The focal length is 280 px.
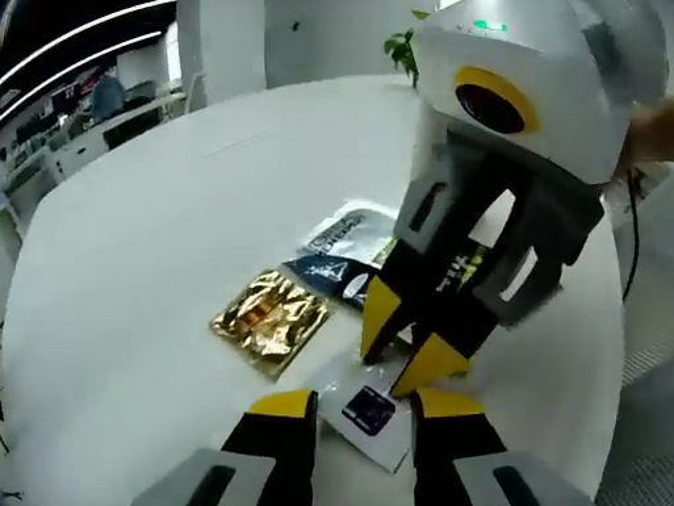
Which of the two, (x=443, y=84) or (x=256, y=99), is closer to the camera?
(x=443, y=84)

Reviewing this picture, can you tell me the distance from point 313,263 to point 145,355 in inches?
5.73

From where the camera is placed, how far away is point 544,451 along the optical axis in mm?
91

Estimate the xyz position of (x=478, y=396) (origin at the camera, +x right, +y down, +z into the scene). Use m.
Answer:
(0.078, 0.081, 0.127)

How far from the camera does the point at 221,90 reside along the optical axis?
89.79 inches

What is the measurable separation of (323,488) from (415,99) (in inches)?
36.17

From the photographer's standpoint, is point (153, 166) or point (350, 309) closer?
point (350, 309)

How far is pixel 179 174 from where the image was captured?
1.215 feet

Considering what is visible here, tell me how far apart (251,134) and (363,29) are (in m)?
2.63

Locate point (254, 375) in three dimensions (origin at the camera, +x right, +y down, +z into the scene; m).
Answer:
(-0.049, 0.070, 0.146)

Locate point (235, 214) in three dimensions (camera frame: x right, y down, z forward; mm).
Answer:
(-104, -39, 270)

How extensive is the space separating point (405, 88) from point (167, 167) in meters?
0.92

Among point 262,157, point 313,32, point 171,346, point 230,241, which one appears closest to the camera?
point 171,346

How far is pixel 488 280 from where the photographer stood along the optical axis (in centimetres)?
10.1

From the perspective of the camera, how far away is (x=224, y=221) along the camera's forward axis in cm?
26.3

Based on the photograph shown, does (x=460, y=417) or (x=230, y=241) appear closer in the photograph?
(x=460, y=417)

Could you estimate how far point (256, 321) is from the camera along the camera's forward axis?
0.567 ft

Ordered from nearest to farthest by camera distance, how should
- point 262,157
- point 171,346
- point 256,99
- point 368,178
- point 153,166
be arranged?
point 171,346 → point 368,178 → point 262,157 → point 153,166 → point 256,99

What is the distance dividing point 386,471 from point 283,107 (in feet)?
2.50

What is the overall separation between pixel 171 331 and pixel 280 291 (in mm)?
88

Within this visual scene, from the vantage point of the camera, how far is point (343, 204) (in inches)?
10.77

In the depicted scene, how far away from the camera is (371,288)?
5.50 inches

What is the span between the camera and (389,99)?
2.374 feet
